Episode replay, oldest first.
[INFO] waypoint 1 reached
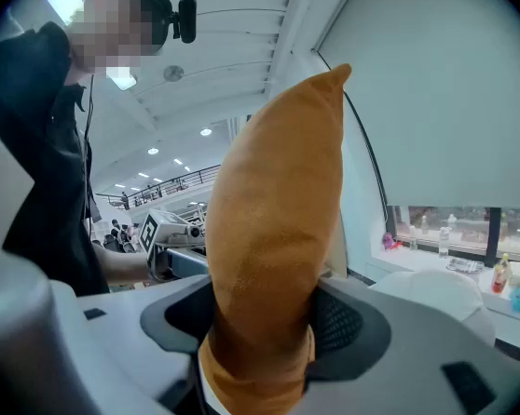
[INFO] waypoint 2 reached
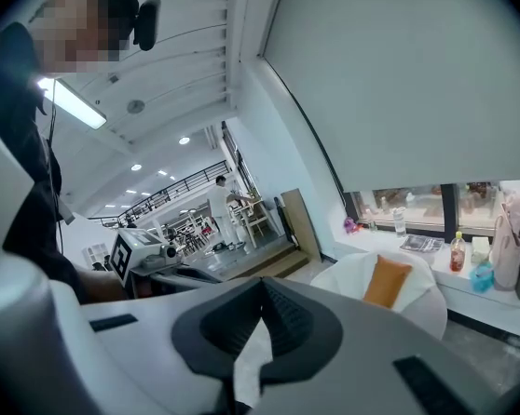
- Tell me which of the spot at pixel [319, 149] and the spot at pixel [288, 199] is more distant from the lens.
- the spot at pixel [288, 199]
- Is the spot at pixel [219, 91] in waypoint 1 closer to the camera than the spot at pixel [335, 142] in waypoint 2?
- no
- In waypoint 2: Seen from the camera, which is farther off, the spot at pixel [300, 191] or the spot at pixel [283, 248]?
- the spot at pixel [283, 248]
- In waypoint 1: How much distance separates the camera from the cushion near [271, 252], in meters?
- 0.08 metres
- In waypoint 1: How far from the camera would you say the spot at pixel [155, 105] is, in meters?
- 1.53 metres
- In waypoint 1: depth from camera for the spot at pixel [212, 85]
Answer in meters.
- 1.61 metres
